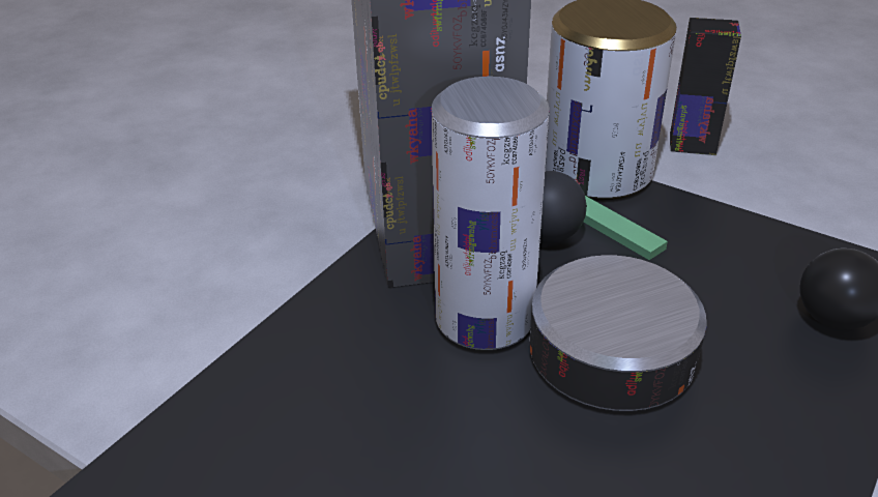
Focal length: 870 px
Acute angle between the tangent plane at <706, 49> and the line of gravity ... 0°
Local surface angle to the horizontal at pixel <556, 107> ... 90°
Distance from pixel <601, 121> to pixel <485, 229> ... 159 mm
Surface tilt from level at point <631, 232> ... 0°
